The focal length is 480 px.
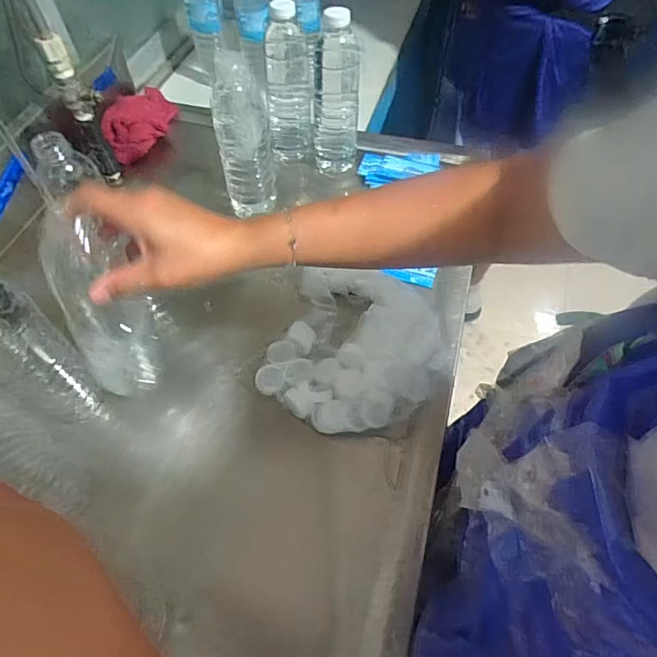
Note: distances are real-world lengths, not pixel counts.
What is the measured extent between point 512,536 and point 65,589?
19.4cm

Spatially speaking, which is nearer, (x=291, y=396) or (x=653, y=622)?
(x=653, y=622)

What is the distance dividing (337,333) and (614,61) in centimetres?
75.1

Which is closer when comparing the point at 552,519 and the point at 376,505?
the point at 552,519

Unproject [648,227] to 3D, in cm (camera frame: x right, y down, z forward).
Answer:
(18.0, -5.7, 26.9)

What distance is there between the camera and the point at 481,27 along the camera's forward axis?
2.525ft

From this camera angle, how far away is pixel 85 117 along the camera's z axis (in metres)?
0.631

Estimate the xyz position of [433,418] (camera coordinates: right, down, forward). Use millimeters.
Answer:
(109, 93, 507)

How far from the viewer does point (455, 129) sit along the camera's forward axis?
97.3 cm

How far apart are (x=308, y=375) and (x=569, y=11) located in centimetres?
71.2

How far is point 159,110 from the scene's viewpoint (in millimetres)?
770

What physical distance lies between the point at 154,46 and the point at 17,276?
0.522 m

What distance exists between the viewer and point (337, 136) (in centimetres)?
67.1

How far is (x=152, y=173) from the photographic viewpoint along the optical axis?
746 millimetres

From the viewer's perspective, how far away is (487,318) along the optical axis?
1.563m

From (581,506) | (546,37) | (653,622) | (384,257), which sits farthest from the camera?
(546,37)

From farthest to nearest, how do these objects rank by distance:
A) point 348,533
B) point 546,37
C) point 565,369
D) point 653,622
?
point 546,37 > point 348,533 > point 565,369 > point 653,622

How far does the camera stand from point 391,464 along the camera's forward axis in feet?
1.597

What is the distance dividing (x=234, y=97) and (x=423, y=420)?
40.3 cm

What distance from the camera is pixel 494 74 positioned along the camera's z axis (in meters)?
0.842

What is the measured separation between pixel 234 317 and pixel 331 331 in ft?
0.382

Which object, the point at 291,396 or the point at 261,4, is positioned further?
the point at 261,4

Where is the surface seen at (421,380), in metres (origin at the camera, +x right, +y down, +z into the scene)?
(0.096, 0.054, 0.499)
